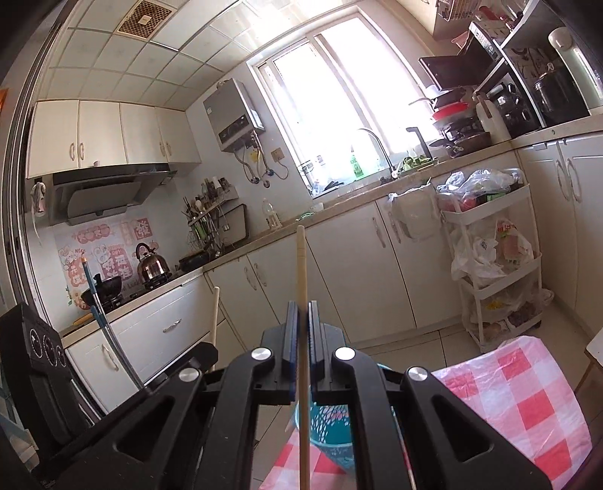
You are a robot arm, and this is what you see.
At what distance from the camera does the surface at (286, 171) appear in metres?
1.60

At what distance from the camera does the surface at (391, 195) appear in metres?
0.81

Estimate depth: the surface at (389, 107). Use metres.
1.30

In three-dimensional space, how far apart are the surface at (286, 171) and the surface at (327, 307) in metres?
0.99

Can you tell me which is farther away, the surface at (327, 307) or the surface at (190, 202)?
surface at (190, 202)

